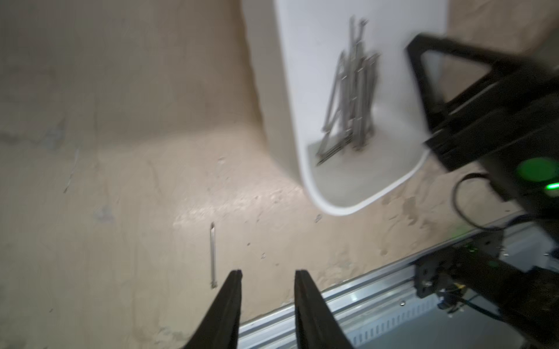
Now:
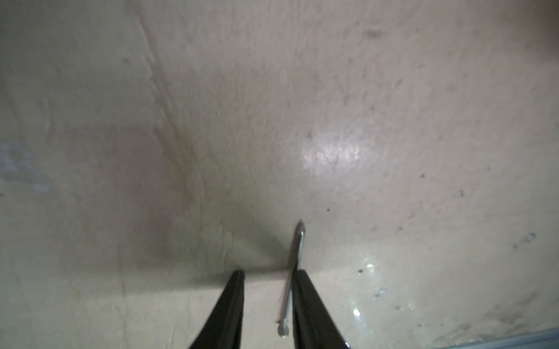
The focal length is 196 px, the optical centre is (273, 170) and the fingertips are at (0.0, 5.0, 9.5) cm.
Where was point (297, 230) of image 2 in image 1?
[212, 228]
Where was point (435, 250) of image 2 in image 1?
[279, 228]
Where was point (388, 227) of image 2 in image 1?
[252, 221]
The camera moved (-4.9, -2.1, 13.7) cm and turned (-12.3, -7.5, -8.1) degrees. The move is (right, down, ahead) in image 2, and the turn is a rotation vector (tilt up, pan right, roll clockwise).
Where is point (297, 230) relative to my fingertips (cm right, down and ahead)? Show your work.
In image 1: (212, 228)
Lens distortion: small
Without the rotation = (212, 228) rotated by (12.3, 7.5, 8.1) degrees = (237, 177)
Parallax in x = 237 - 297 = -60 px
Pixels from centre = 237 - 273 = -36 px
Depth = (focal length · move right - pixels from centre · move ahead) / parallax = (196 · (-4.9) - (-36) · 13.7) / (-60) = (-960.4 - (-493.2)) / (-60) = -467.2 / (-60) = 7.8 cm
Right of the camera ≈ 1.0 cm
Down from the camera ≈ 2.2 cm
Offset = (right, down, depth) - fingertips = (1.0, 2.2, 7.8) - (0.0, 5.0, 9.5) = (1.0, -2.8, -1.7) cm
Would the fingertips close on that exact spot? no
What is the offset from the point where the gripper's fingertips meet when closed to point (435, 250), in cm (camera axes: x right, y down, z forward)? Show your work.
In image 1: (279, 228)
Lens distortion: small
Without the rotation = (279, 228) rotated by (12.3, 7.5, 8.1) degrees = (299, 187)
Parallax in x = 299 - 435 = -136 px
Pixels from centre = 299 - 273 = 26 px
Depth = (focal length · move right - pixels from centre · move ahead) / parallax = (196 · (-4.9) - 26 · 13.7) / (-136) = (-960.4 - 356.2) / (-136) = -1316.6 / (-136) = 9.7 cm
Right of the camera ≈ 8.1 cm
Down from the camera ≈ 3.7 cm
Offset = (right, down, depth) - fingertips = (8.1, 3.7, 9.7) - (0.0, 5.0, 9.5) = (8.1, -1.3, 0.2) cm
Would the fingertips close on that exact spot? no
